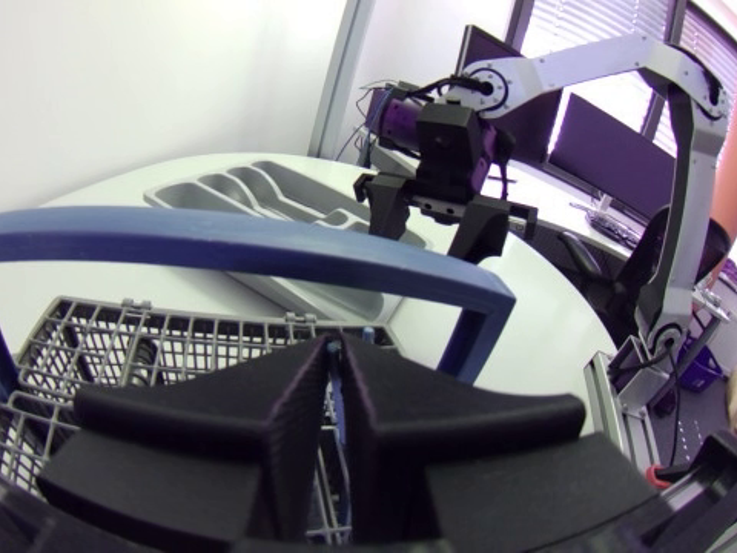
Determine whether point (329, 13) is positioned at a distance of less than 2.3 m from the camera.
yes
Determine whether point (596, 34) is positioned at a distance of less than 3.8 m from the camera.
yes
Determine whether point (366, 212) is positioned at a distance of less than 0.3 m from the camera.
no
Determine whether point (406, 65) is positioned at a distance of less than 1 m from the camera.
no
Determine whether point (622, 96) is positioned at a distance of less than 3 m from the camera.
yes
